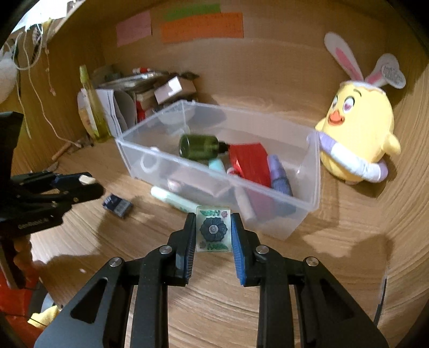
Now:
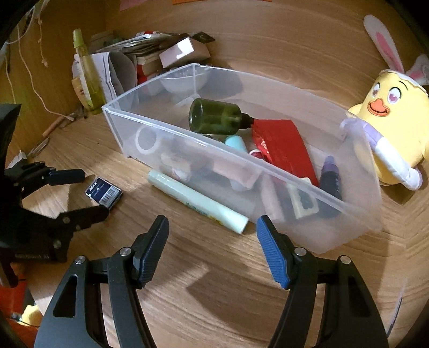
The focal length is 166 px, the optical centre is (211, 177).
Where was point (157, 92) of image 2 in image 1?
[155, 124]
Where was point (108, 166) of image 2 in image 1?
[119, 186]
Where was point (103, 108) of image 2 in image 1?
[116, 140]
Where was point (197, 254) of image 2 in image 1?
hidden
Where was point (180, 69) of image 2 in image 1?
[172, 107]
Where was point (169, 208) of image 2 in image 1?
[168, 213]
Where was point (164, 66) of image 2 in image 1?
[158, 102]
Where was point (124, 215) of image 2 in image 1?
[134, 220]
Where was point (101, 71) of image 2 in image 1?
[105, 105]
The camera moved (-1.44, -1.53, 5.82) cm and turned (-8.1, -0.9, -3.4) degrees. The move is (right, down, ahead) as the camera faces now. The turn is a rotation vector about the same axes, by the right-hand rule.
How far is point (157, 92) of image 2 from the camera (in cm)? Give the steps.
Same point in image 1: (155, 124)
Lens distortion: too large to triangulate
Estimated depth ≈ 18.8 cm
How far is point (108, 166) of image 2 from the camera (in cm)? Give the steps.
Same point in image 1: (119, 186)
Lens distortion: too large to triangulate
Estimated depth ≈ 18.8 cm
